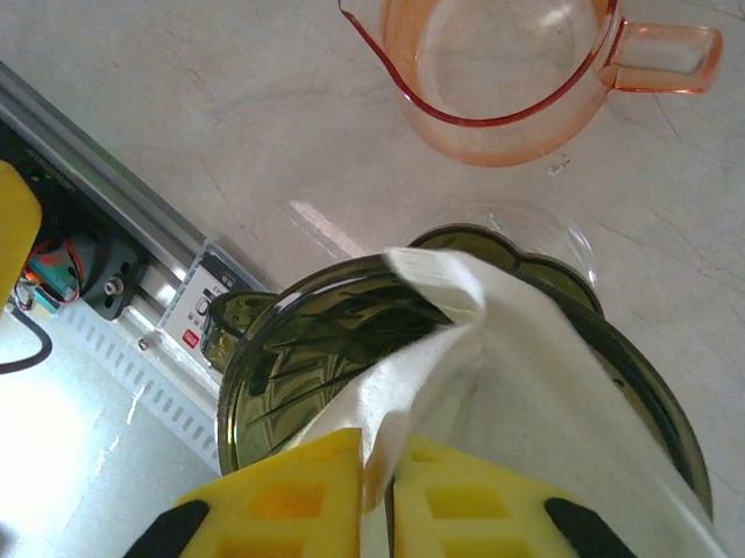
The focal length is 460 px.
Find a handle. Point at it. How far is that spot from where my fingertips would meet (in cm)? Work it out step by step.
Where the fingertips would meet: at (374, 452), depth ≈ 9.3 cm
Handle: at (655, 58), depth ≈ 14.7 cm
Ahead = object depth − fingertip depth = 14.7 − 9.3 = 5.4 cm
Right of the fingertips ≈ 9.3 cm
Down from the fingertips ≈ -10.7 cm
Total distance = √(ahead² + right² + down²) = √(5.4² + 9.3² + (-10.7)²) = 15.2 cm
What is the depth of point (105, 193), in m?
0.326
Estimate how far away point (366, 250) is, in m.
0.274
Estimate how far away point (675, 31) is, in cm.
14.4
